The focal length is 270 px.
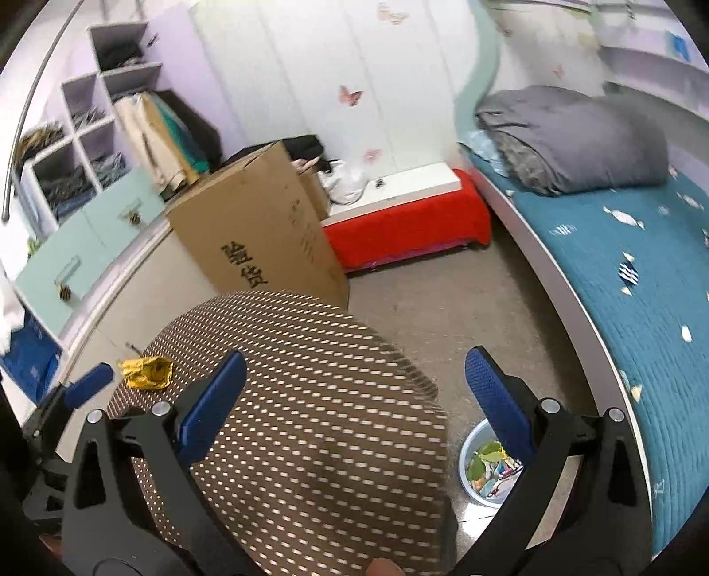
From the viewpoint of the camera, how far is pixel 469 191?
1.12 meters

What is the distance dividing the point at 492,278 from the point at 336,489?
1197mm

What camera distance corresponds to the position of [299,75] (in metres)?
1.10

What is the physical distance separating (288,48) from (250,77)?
0.835 feet

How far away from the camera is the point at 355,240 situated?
1294mm

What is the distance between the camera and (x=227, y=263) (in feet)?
3.21

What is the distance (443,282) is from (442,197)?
0.40m

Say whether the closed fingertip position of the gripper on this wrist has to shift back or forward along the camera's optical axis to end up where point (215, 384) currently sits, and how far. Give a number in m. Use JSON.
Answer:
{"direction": "back", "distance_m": 0.050}

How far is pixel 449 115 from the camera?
1195mm

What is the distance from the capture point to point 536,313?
0.92 metres

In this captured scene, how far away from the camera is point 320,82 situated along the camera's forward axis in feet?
3.69

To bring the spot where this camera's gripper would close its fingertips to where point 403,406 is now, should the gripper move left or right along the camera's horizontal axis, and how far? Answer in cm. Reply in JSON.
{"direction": "right", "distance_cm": 3.7}

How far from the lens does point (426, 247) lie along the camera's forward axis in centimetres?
130.9

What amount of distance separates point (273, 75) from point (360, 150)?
2.094 feet

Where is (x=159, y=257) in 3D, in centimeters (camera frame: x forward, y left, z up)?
(81.5, 72.3, 5.7)

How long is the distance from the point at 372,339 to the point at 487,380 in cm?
18.0

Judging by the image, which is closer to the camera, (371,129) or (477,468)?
(477,468)

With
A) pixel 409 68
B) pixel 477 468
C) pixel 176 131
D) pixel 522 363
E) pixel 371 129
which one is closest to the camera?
pixel 477 468

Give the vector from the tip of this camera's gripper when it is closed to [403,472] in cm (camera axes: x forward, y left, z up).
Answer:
(2.8, -3.3, -10.7)

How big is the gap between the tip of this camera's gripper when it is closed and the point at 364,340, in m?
0.14

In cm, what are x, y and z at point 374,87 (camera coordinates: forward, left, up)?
(113.7, -9.2, 93.2)

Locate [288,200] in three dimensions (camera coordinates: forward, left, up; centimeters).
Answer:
(94.2, 24.4, 26.1)

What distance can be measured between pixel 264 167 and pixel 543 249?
0.91 meters

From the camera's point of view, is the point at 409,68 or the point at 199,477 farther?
the point at 409,68

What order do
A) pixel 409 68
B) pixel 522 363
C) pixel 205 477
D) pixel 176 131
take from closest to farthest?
1. pixel 205 477
2. pixel 522 363
3. pixel 176 131
4. pixel 409 68

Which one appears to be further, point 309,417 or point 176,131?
point 176,131

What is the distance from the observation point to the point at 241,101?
45.66 inches
